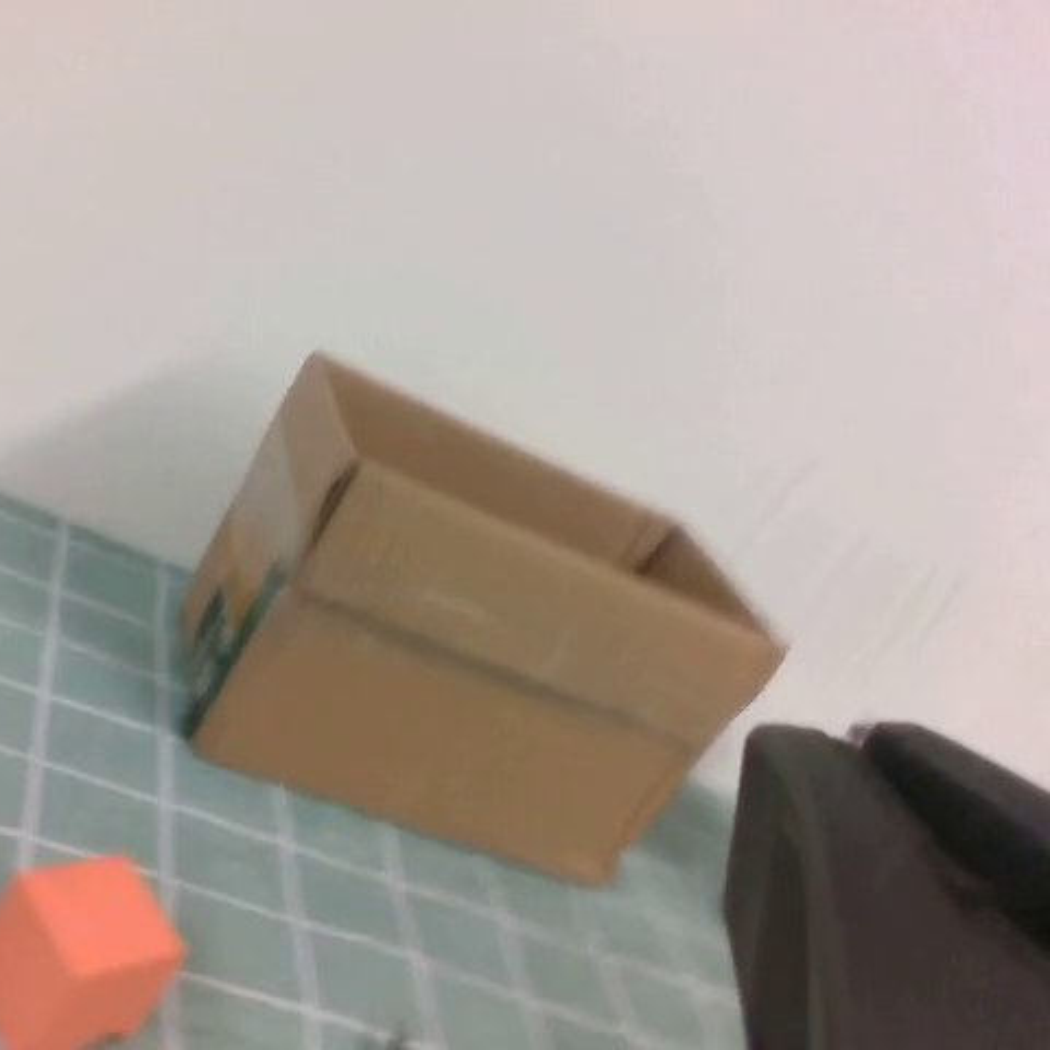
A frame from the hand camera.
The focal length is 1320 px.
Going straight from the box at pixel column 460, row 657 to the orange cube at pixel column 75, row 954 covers 8.1 inches.
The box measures 8.6 inches across.
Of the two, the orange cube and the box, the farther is the box.
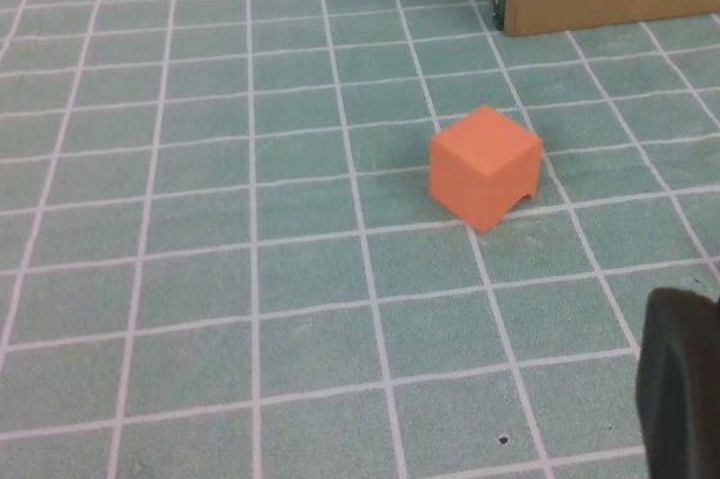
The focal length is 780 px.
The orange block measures 2.0 inches across.
